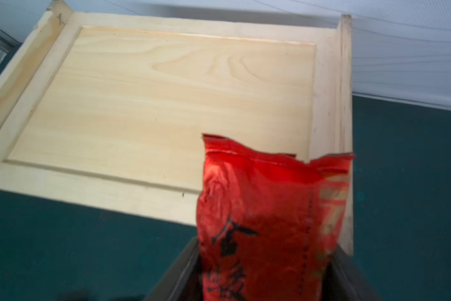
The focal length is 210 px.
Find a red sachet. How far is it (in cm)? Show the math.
Location: (262, 208)
Endpoints: (197, 229), (335, 247)
Apparent span = sqrt((335 - 197)^2 + (247 - 229)^2) = 139 px
Real span ≈ 4.5 cm
Depth = focal length * real span / apparent span = 210 * 4.5 / 139 = 6.8 cm
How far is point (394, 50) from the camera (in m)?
0.340
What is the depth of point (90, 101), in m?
0.201
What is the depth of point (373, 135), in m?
0.396
